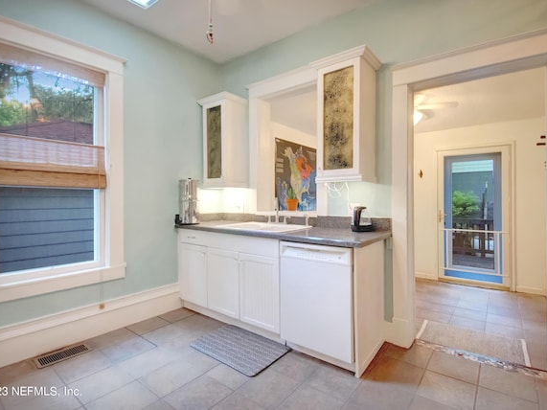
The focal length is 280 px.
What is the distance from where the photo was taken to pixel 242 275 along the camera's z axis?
2.51 meters

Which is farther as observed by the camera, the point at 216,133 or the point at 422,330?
the point at 216,133

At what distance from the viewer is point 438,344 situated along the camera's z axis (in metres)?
2.34

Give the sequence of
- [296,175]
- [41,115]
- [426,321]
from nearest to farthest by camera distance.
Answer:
[41,115], [426,321], [296,175]

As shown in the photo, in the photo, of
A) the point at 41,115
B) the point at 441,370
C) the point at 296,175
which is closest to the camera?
the point at 441,370

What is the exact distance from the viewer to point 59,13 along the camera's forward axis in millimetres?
2346

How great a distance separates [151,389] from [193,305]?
1.25 m

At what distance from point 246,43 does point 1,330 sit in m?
3.31

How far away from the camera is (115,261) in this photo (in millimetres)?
2676

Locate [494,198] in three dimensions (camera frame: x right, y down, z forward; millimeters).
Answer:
(3343, -94, 4226)

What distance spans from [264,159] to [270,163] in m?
0.13

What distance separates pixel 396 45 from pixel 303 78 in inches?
34.4

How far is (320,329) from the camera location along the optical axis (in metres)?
2.01

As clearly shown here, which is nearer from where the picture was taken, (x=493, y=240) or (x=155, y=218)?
(x=155, y=218)

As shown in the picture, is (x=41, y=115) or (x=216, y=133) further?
(x=216, y=133)

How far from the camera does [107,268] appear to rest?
2.62 metres

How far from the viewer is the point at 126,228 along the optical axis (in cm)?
277

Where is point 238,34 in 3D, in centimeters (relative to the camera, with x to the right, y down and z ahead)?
(-37, -177, 297)

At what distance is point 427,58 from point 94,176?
2953mm

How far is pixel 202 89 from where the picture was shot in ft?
11.2

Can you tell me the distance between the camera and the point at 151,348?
230 cm

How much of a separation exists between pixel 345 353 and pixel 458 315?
6.06 ft

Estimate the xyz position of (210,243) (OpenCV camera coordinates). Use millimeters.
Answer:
(-617, 379, 2804)
